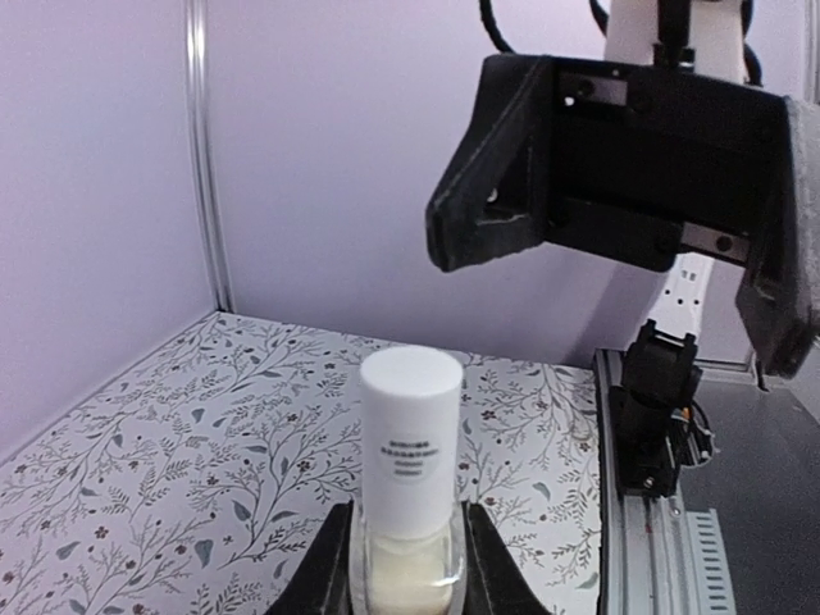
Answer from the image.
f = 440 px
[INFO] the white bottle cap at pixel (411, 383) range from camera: 6 centimeters
